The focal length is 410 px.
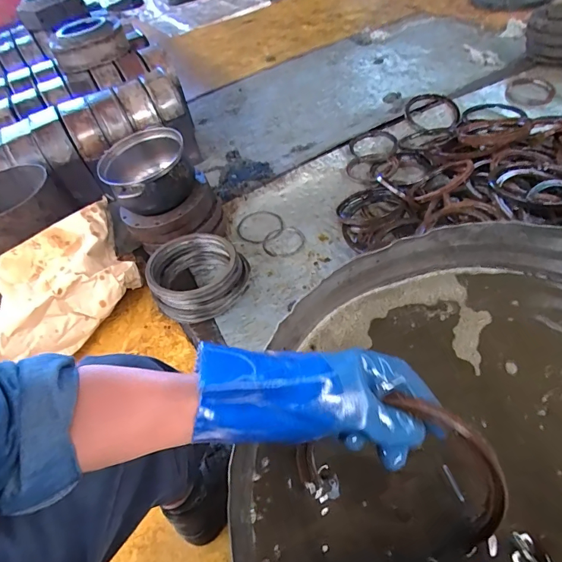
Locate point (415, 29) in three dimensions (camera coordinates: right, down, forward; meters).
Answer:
(0.736, -1.377, 2.222)

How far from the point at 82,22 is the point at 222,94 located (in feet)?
2.20

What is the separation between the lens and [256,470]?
46.2 centimetres

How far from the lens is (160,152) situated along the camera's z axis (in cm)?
106.6

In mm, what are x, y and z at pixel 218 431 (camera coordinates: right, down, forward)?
(-52, 127, 342)

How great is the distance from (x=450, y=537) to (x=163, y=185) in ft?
2.81

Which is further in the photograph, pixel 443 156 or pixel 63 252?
pixel 443 156

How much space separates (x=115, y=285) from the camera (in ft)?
3.19

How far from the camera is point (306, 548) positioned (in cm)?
40.4

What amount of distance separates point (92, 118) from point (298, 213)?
2.387 feet

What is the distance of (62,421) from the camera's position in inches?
11.90

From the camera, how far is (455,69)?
168.3cm

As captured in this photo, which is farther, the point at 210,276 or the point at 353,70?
the point at 353,70

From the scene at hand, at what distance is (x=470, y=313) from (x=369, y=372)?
0.27 meters

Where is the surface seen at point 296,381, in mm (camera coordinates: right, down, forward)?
(12, 79, 319)

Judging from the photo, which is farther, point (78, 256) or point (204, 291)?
point (78, 256)

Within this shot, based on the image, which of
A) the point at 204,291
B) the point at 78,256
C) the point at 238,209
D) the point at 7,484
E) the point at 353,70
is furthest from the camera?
the point at 353,70

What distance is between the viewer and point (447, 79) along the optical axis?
1676 millimetres

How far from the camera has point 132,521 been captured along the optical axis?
1.382 ft

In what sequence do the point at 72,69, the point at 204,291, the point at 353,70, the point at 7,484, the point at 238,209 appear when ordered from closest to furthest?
the point at 7,484, the point at 204,291, the point at 238,209, the point at 72,69, the point at 353,70

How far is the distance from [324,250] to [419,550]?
2.472 ft

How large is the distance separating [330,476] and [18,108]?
1654 millimetres

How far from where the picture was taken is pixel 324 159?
1.27 meters
